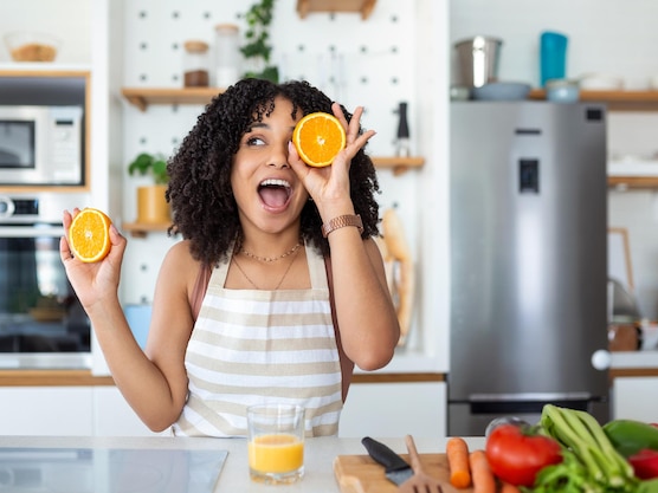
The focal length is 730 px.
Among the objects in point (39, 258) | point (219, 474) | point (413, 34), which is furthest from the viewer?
point (413, 34)

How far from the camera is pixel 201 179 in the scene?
1516 mm

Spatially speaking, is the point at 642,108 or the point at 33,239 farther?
the point at 642,108

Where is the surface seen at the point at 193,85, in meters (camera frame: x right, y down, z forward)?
(-0.57, -0.68, 3.08)

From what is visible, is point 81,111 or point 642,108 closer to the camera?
point 81,111

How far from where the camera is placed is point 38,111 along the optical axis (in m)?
2.79

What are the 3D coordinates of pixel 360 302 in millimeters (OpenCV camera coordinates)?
(57, 100, 1316)

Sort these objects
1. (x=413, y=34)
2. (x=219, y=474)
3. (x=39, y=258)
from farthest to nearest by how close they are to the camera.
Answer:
1. (x=413, y=34)
2. (x=39, y=258)
3. (x=219, y=474)

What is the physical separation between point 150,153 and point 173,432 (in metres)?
2.01

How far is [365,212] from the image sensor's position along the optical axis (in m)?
1.60

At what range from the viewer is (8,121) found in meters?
2.79

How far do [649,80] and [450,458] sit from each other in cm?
302

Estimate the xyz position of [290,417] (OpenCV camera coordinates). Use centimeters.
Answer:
(-5, 25, 104)

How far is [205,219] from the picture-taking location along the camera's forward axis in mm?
1522

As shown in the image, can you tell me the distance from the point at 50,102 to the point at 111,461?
208cm

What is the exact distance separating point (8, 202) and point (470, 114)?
71.6 inches

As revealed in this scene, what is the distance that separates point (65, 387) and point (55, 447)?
1.57m

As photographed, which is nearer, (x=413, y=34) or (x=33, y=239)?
(x=33, y=239)

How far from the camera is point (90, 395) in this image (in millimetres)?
2739

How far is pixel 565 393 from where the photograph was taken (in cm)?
285

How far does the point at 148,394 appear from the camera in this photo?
1342 mm

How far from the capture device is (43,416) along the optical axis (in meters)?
2.72

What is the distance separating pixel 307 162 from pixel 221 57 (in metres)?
1.93
